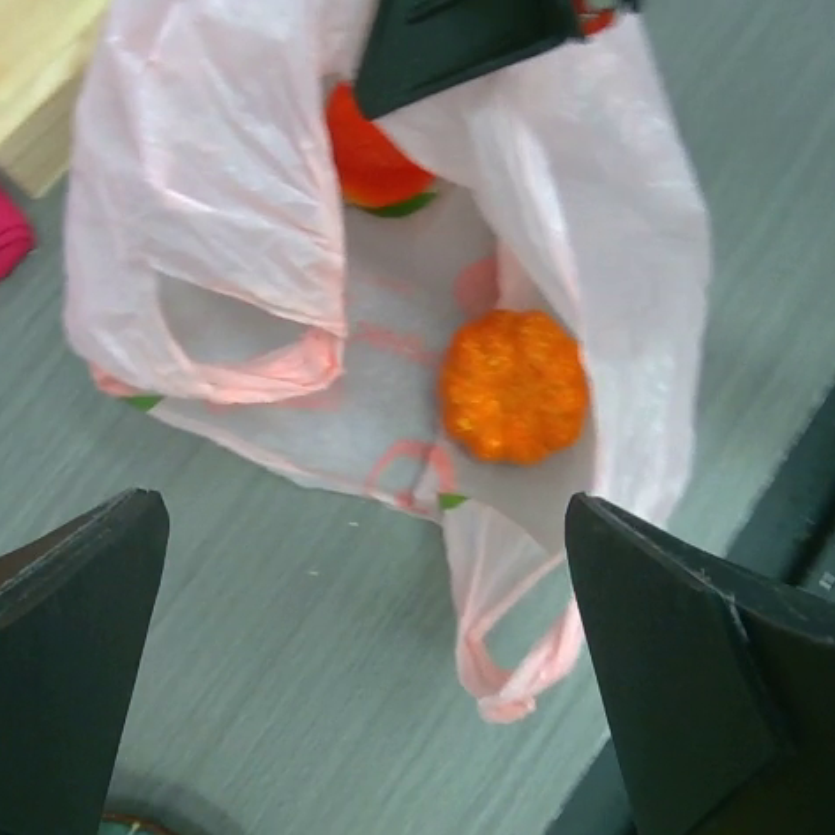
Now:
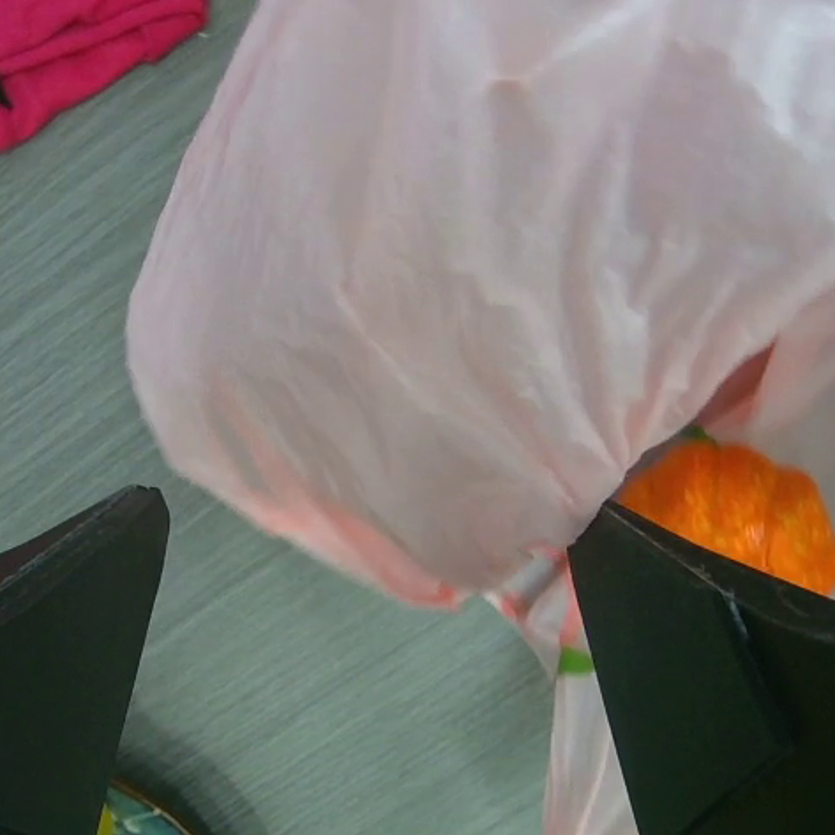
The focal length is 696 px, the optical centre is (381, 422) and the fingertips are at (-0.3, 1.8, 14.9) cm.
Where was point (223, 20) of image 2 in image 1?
[46, 237]
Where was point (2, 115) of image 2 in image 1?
out of view
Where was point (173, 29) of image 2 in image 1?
[12, 252]
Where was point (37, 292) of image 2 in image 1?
out of view
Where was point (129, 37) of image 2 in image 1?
out of view
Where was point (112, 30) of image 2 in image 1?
out of view
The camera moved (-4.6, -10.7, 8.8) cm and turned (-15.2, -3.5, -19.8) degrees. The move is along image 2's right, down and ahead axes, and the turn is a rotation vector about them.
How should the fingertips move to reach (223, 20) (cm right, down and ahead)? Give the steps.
Match in image 1: (46, 237)
Lens distortion: small
Without the rotation = (46, 237) rotated by (15.2, 3.5, 19.8) degrees = (179, -83)
Shift in y = -83 - 20 = -103 px
Pixels from centre = -83 - 422 = -505 px
Depth = (focal length * move down - pixels from centre * move ahead) / shift = (696 * (-10.7) - (-505) * 8.8) / (-103) = (-7447.2 - (-4444)) / (-103) = -3003.2 / (-103) = 29.2 cm
Right of the camera ~ -6.7 cm
Down from the camera ~ -17.1 cm
Offset = (right, down, depth) - fingertips = (-6.7, -17.1, 29.2) - (-0.3, 1.8, 14.9) = (-6.4, -18.9, 14.3) cm
Between the fingers? no
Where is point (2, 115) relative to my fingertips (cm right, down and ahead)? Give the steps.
Match in image 1: out of view, so can't triangulate
Depth ~ 29.6 cm
Right of the camera ~ -16.3 cm
Down from the camera ~ -13.2 cm
Offset = (right, down, depth) - fingertips = (-16.3, -13.2, 29.6) - (-0.3, 1.8, 14.9) = (-16.0, -15.0, 14.7) cm
Between the fingers? no
